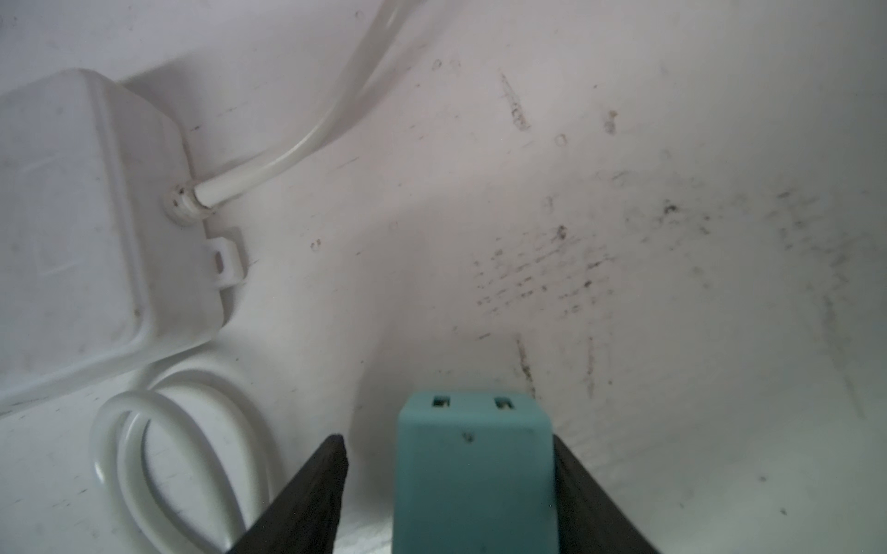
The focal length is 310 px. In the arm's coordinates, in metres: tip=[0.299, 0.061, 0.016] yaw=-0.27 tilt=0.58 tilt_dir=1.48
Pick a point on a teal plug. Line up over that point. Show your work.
Teal plug: pixel (472, 473)
Spot straight below the gripper: (438, 449)
Error right in the image: about 0.010 m
Error up in the image: about 0.004 m
Image right, in the arm's axes = (cos(yaw), sin(yaw)) = (cos(-0.27), sin(-0.27)) = (0.964, -0.267)
Image up, in the arm's axes = (-sin(yaw), cos(yaw)) = (0.267, 0.964)
Move = error right * image right + error up * image up = 0.010 * (0.964, -0.267) + 0.004 * (0.267, 0.964) = (0.011, 0.001) m
Goal = tip + move = (0.299, 0.061) + (0.011, 0.001) = (0.310, 0.062) m
Distance to move = sqrt(0.011^2 + 0.001^2) = 0.011 m
Lined up to begin with (within 0.02 m)? 0.011 < 0.02, so yes
